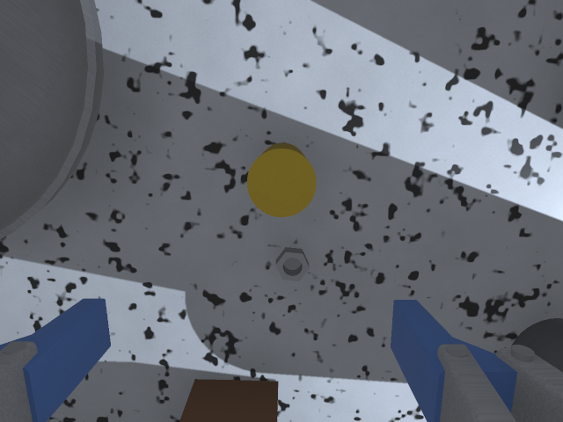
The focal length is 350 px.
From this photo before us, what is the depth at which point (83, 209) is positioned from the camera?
193mm

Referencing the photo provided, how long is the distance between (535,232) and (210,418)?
202 millimetres

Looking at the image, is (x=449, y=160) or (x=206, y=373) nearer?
(x=449, y=160)

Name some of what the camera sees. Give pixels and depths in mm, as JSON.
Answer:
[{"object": "cylinder", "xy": [281, 181], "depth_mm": 128}, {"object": "nut", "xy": [296, 272], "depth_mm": 194}]

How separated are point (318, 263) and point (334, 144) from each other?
0.066 m

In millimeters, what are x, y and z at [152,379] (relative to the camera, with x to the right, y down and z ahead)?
(-79, 104, 216)

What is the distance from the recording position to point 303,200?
0.129 metres

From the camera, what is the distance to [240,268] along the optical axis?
7.86 inches

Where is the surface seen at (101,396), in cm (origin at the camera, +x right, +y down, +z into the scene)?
(-11.2, 11.6, 22.0)

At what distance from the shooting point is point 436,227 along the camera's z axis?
0.193 meters

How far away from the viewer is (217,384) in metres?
0.210

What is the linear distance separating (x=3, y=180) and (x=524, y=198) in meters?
0.269

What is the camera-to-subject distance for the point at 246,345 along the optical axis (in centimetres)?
21.1

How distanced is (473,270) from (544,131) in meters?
0.081

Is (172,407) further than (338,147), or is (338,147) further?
(172,407)

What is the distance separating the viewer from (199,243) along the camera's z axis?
0.196 metres

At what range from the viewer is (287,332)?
8.20 inches

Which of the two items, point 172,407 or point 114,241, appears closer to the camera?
point 114,241
